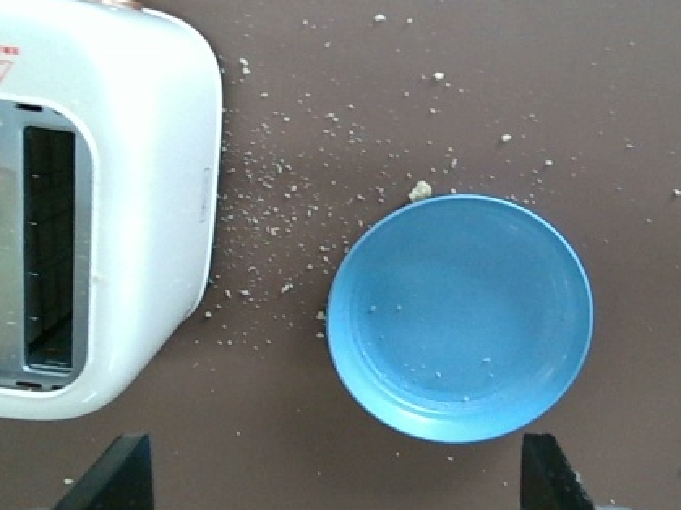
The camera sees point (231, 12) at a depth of 43.2 centimetres.
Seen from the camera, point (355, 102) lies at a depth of 44.6 centimetres.
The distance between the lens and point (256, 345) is 50.7 centimetres.
